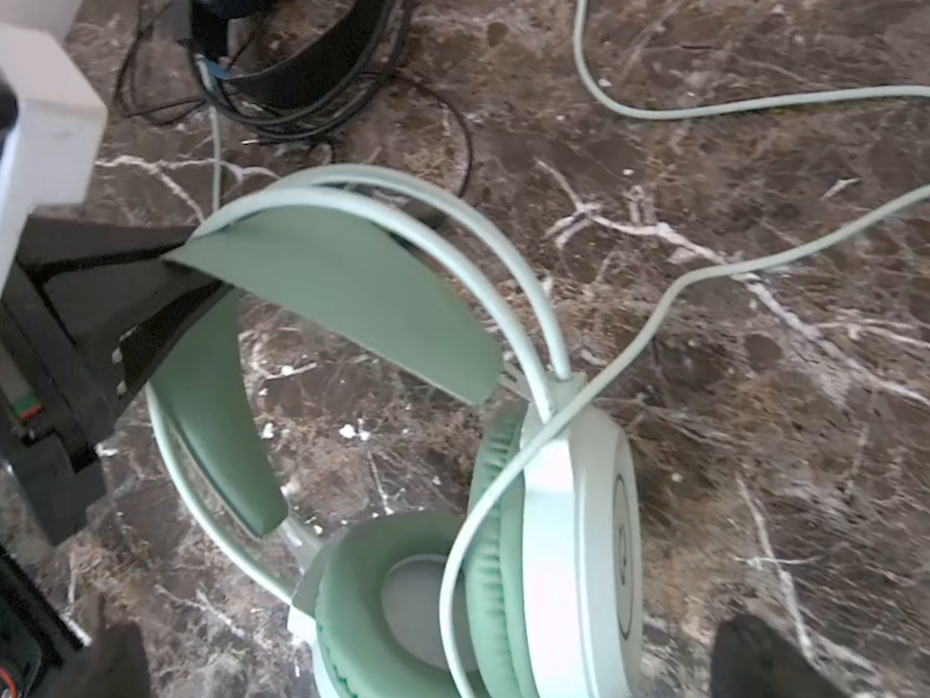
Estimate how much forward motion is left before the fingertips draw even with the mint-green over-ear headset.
about 2.6 inches
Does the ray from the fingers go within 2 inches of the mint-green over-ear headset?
nope
